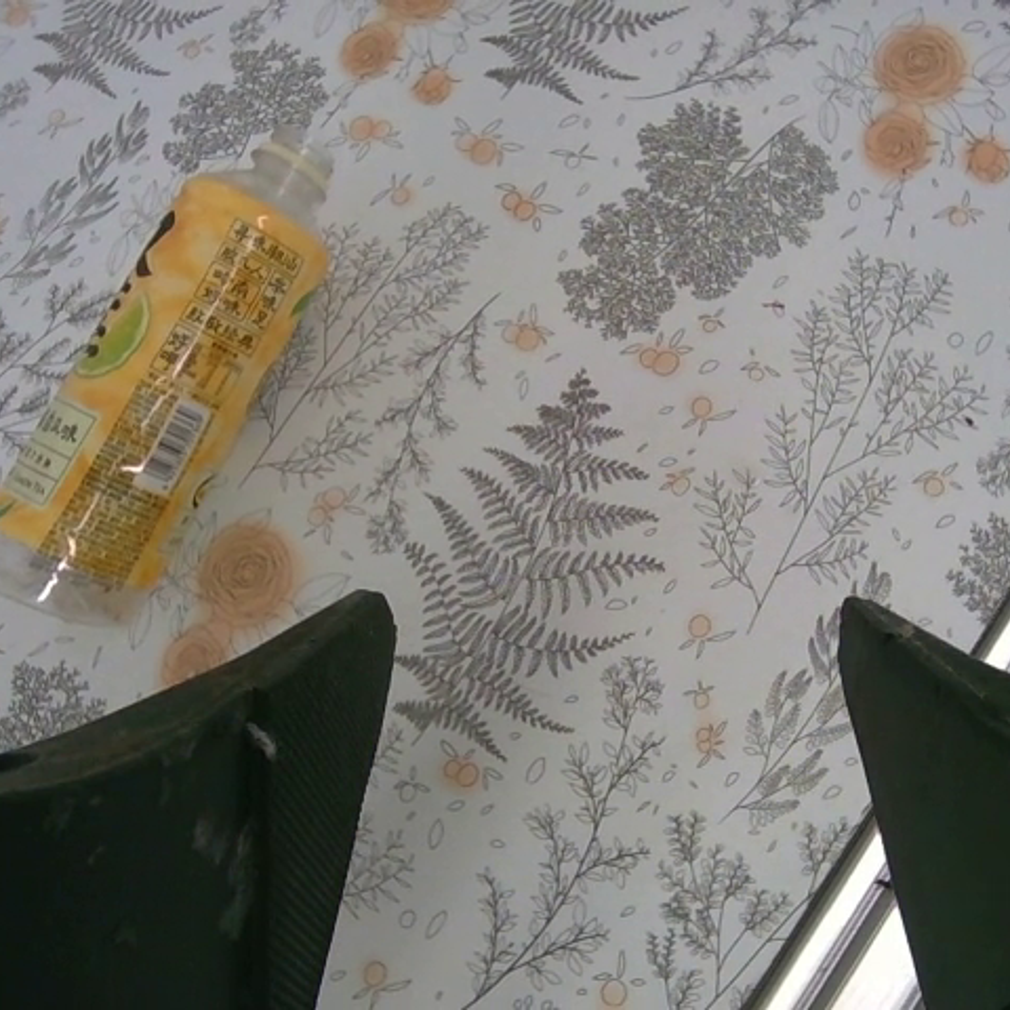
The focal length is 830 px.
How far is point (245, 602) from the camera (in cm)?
34.0
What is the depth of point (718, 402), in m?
0.339
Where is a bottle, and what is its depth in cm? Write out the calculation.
Location: (123, 453)
Edges: (36, 607), (304, 142)
Size in pixels = √((304 - 36)² + (607 - 142)²) = 537 px
Physical size ≈ 20.6 cm
Distance from the camera = focal length × physical size / size in pixels = 830 × 20.6 / 537 = 31.8 cm
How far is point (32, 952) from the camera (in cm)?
6.1
